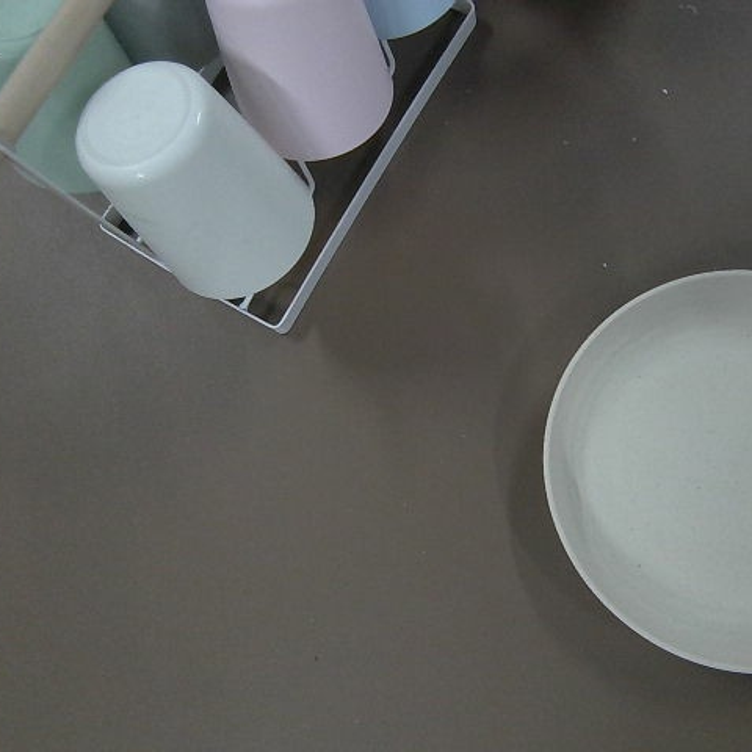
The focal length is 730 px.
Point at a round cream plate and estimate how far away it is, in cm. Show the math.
Location: (751, 445)
Opposite edges: (748, 271), (748, 671)
Size in the image = 671 - 271 = 400 px
Actual size ≈ 19.8 cm
Depth = focal length · actual size / size in the image = 730 · 19.8 / 400 = 36.1 cm
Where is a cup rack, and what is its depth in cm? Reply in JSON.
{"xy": [276, 306], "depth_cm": 42.4}
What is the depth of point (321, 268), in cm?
42.5
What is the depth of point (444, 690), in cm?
38.2
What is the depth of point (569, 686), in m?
0.376
